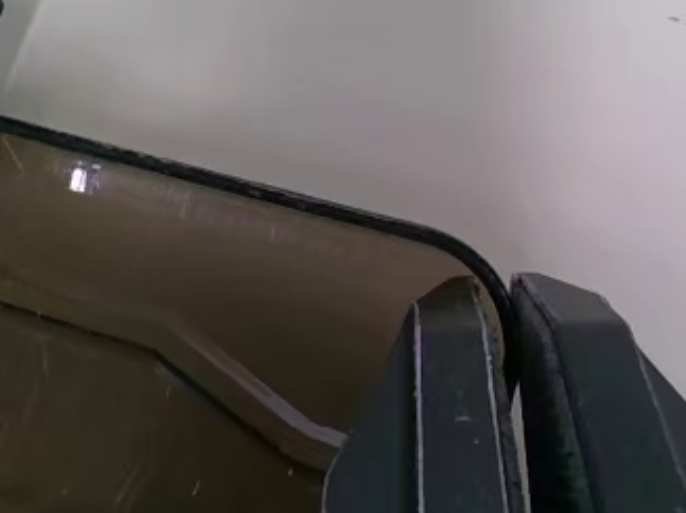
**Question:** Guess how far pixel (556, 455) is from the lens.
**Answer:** about 68 millimetres

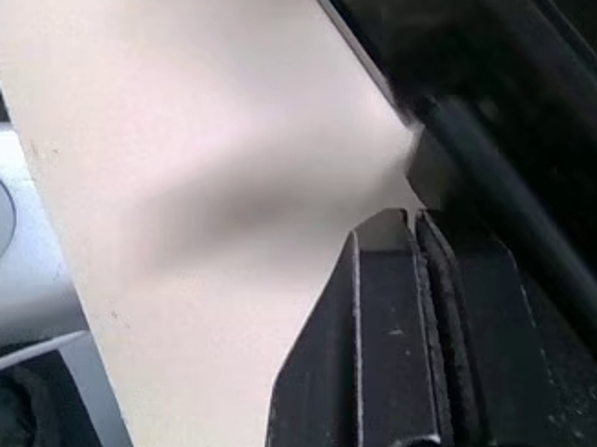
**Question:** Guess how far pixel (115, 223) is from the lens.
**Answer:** about 134 millimetres

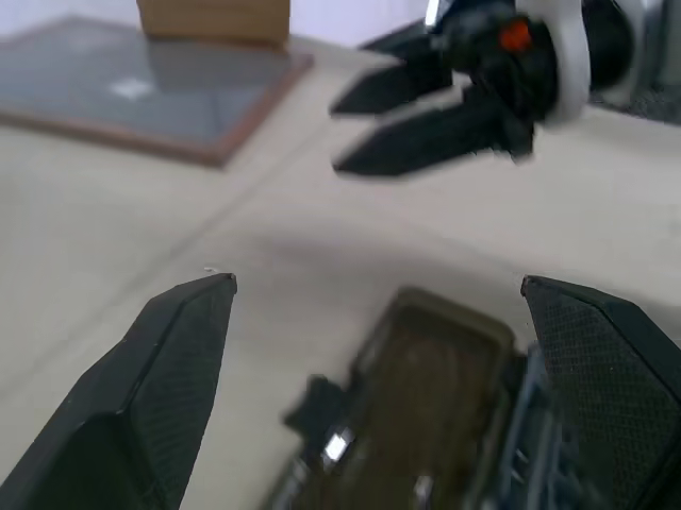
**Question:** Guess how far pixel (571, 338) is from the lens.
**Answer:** about 83 millimetres

